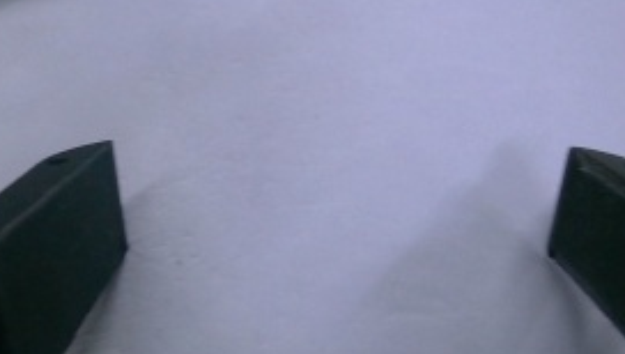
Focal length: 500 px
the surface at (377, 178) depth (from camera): 10.5 cm.
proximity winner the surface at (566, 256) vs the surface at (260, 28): The surface at (566, 256).
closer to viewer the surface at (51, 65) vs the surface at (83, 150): The surface at (83, 150).
